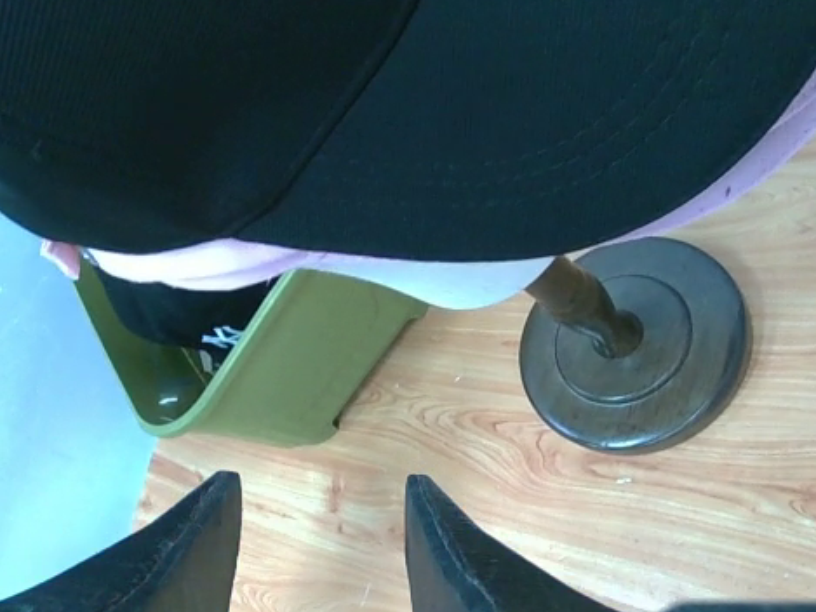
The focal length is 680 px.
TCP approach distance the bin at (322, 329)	31.4cm
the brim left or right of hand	Right
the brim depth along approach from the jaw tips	6.0cm
